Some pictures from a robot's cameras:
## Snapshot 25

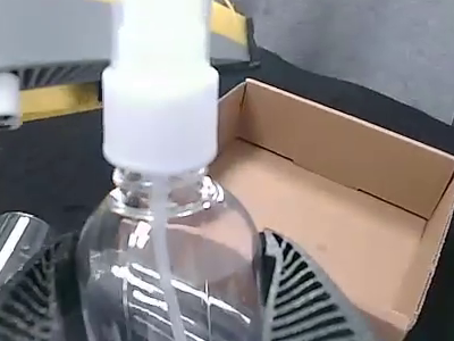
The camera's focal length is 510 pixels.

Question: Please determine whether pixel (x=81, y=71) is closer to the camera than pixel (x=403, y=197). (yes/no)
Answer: yes

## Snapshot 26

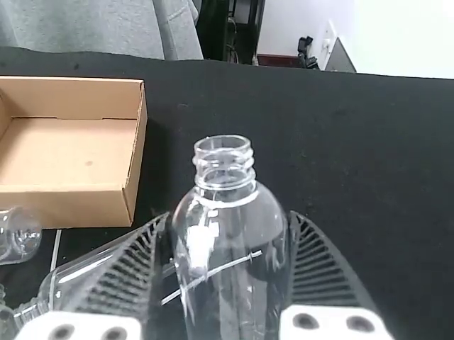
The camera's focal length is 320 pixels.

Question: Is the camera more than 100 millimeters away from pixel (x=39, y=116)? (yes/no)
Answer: yes

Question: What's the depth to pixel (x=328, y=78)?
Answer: That's 433 millimeters.

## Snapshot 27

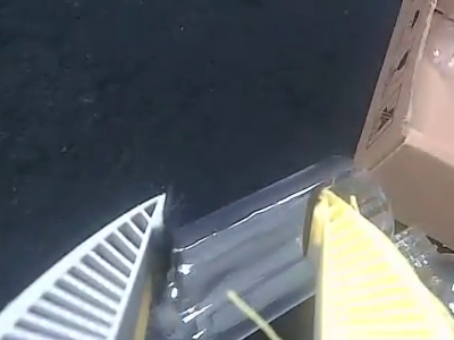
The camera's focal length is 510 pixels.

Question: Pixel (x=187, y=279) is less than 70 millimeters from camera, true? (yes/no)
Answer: no

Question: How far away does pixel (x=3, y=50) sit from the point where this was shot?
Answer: I'd say 219 millimeters.

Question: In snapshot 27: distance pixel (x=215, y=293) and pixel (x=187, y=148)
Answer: Looks like 78 millimeters.

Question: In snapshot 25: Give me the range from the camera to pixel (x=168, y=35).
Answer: Looks like 91 millimeters.

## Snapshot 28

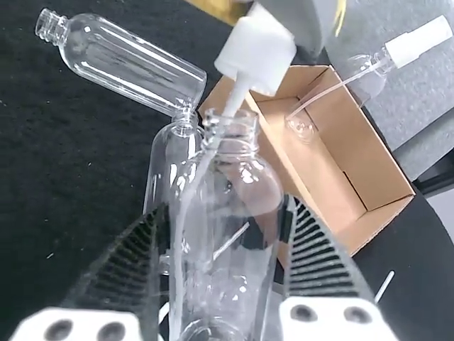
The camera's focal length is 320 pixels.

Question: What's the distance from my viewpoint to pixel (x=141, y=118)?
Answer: 242 millimeters or so.

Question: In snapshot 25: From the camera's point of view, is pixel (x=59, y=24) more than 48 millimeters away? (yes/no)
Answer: yes

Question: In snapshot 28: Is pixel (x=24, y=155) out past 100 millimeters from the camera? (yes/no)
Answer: yes

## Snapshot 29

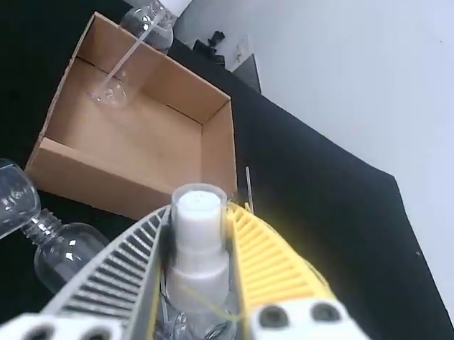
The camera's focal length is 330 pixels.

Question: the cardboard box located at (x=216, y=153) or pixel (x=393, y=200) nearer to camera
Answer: It looks like the cardboard box located at (x=216, y=153) is nearer.

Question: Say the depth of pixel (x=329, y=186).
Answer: 508 millimeters.

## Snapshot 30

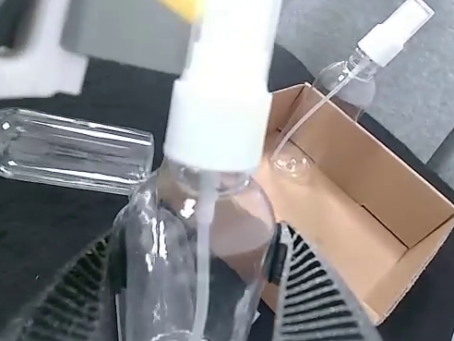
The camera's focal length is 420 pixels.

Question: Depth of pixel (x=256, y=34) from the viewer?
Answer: 94 millimeters, roughly.

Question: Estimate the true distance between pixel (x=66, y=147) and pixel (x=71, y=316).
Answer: Roughly 167 millimeters.

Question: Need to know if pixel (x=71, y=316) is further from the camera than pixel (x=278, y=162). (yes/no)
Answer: no

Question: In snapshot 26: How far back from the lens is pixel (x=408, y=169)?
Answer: Its depth is about 328 millimeters.

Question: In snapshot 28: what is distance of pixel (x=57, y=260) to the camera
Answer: It's roughly 172 millimeters from the lens.

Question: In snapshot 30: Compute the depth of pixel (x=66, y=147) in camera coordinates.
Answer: That's 244 millimeters.

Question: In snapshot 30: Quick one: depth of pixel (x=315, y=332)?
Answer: Looks like 94 millimeters.

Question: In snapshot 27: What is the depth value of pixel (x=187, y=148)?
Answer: It's roughly 220 millimeters from the lens.

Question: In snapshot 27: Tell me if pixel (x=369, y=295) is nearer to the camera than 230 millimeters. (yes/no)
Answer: yes

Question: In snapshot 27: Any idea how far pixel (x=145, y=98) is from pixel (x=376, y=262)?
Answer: Roughly 143 millimeters.

